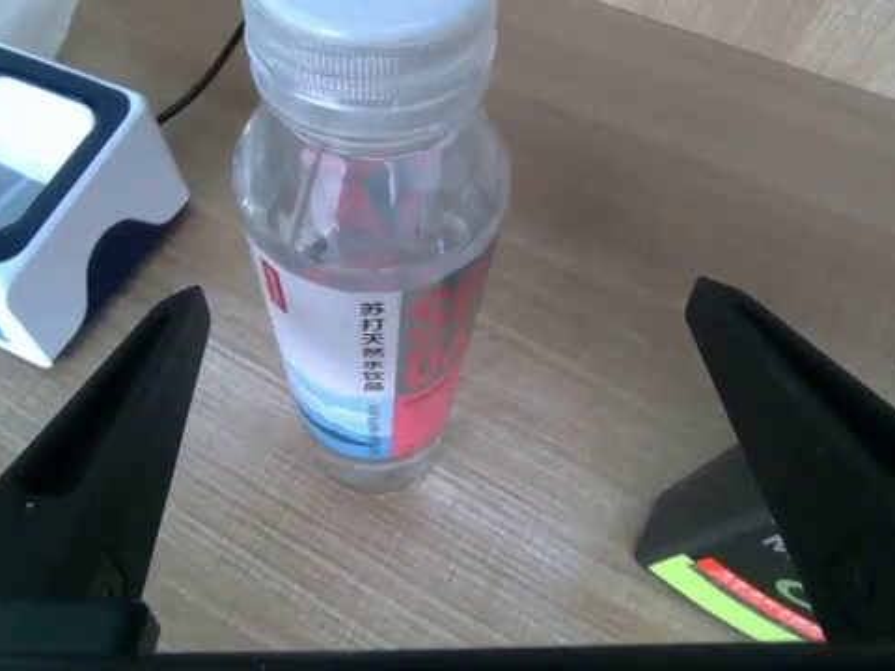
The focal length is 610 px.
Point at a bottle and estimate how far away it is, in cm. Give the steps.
Pixel: (371, 243)
Opposite edges: (248, 243), (495, 243)
Size in pixels = 495 - 248 = 247 px
Actual size ~ 5.2 cm
Depth = focal length * actual size / size in pixels = 610 * 5.2 / 247 = 12.8 cm
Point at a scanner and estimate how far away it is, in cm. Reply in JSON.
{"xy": [0, 196], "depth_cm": 24.9}
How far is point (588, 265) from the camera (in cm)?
30.9
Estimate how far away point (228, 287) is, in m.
0.298
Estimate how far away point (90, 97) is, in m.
0.277
